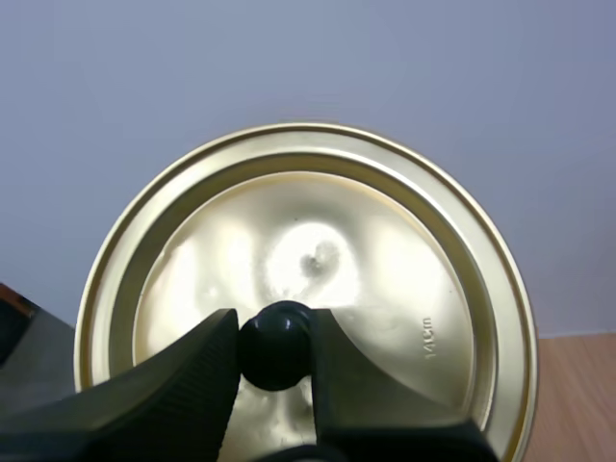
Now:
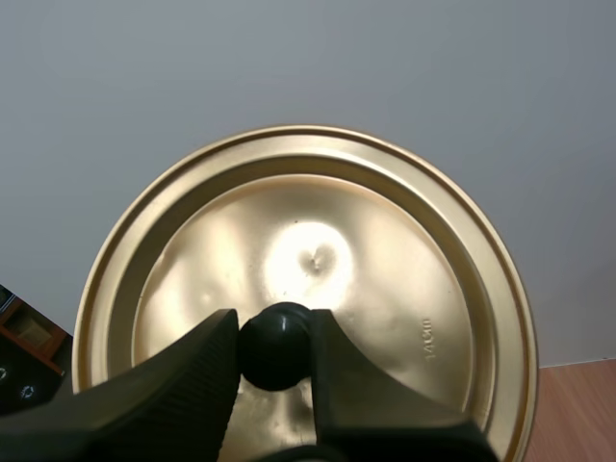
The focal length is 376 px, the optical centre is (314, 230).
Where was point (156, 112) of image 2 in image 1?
out of view
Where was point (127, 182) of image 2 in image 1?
out of view
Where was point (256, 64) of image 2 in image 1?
out of view
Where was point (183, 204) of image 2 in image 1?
moved
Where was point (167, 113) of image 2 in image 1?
out of view
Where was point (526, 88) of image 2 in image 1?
out of view
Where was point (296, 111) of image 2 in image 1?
out of view
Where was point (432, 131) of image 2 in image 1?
out of view
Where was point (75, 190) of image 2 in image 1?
out of view
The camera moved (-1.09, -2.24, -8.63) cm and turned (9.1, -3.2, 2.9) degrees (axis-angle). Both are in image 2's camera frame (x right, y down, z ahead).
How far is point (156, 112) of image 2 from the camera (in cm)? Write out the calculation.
Match in image 1: out of view, so can't triangulate
Depth by eye ≈ 25.4 cm
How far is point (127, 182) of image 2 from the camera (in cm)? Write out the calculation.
Match in image 1: out of view, so can't triangulate
Depth by eye ≈ 29.4 cm
